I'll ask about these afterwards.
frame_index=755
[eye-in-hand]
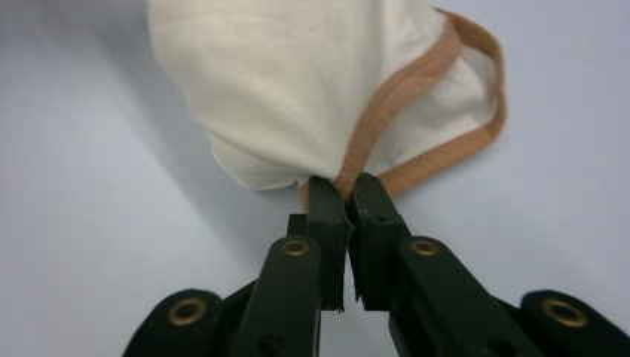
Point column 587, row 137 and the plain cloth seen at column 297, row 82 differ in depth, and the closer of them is the plain cloth seen at column 297, row 82.
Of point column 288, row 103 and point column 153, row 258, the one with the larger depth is point column 153, row 258.
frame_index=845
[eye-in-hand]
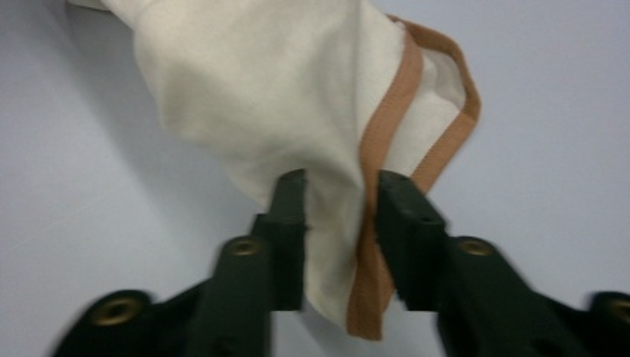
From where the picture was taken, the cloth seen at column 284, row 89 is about 9.3 cm away.
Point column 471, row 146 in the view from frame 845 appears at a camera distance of 16.6 cm.
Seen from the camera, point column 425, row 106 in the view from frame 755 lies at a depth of 13.5 cm.
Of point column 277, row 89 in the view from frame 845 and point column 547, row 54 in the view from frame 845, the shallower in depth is point column 277, row 89 in the view from frame 845.
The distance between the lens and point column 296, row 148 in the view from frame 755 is 9.4 cm.
